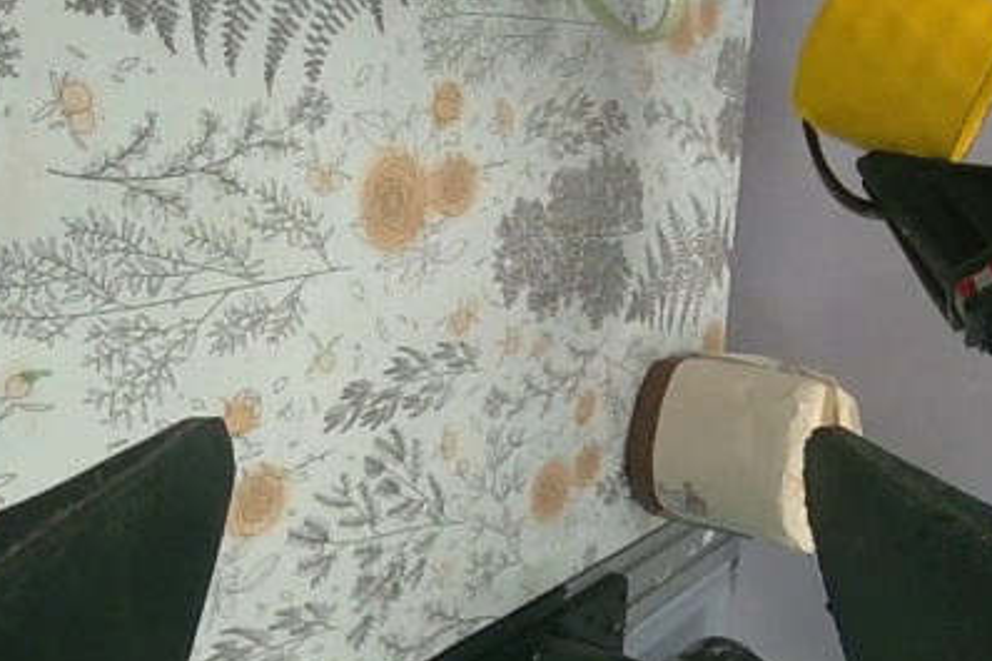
To approach the yellow mug from its side facing away from the gripper, should you come in from the right or left, in the camera's view? Right.
If a conveyor moved the yellow mug sideways until it reached the gripper, would it carry the yellow mug right or left in the camera image? Left.
